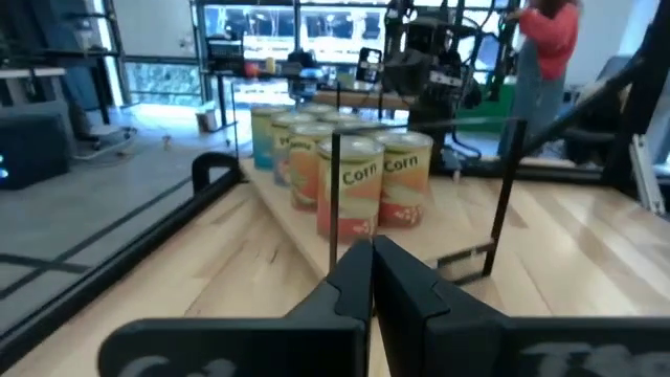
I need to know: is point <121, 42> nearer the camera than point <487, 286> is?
no
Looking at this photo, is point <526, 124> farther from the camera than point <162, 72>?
no
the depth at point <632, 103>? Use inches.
24.0 inches
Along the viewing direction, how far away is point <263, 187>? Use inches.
19.5 inches
